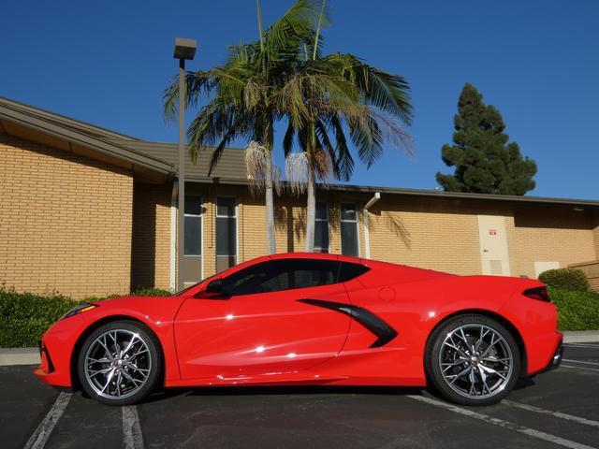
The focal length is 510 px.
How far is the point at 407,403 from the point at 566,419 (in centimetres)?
117

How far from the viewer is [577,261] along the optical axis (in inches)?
730

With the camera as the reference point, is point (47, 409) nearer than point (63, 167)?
Yes

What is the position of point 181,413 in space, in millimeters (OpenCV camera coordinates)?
(-928, 1485, 4020)

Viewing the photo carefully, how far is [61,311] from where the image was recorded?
31.9 ft

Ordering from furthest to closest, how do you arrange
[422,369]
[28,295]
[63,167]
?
[63,167] → [28,295] → [422,369]

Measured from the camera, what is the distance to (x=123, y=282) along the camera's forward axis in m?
11.7

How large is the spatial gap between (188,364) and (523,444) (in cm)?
254

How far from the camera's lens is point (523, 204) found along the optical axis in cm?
1730

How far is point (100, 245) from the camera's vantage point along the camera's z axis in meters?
11.7

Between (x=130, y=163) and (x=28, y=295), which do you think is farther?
(x=130, y=163)

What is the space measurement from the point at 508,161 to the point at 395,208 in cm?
2497

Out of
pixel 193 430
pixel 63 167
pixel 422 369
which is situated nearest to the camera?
pixel 193 430

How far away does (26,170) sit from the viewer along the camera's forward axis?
11.4m

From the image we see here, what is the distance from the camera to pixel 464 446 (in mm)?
3146

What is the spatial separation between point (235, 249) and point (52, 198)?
4.83 metres

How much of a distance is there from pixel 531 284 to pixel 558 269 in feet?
46.5

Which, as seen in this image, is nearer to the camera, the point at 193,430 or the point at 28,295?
the point at 193,430

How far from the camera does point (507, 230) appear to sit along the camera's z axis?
17.2 metres

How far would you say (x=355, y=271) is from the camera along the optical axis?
4.66 m

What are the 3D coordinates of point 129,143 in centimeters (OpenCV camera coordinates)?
(-547, -261, 1653)

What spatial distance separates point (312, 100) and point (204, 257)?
5.14 metres

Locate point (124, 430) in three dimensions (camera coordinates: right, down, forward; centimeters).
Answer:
(-122, 145, 359)
